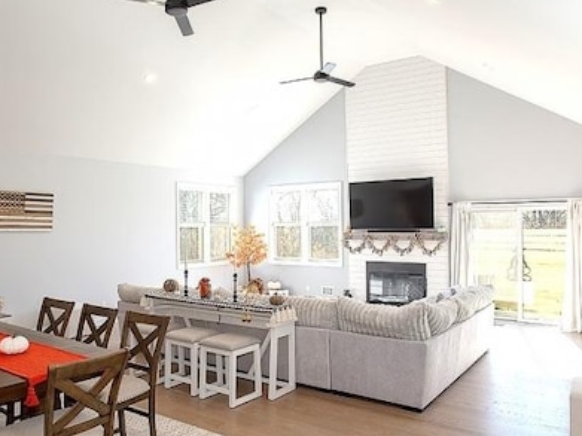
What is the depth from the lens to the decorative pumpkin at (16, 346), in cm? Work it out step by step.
Opposite edges: (0, 346), (30, 344)
Real size parallel to the image plane ~ 20.3 cm
Apparent size = sqrt((30 - 0)**2 + (346 - 344)**2) = 30 px
Focal length ~ 510 px
Distance = focal length * real size / apparent size = 510 * 20.3 / 30 = 345.1 cm
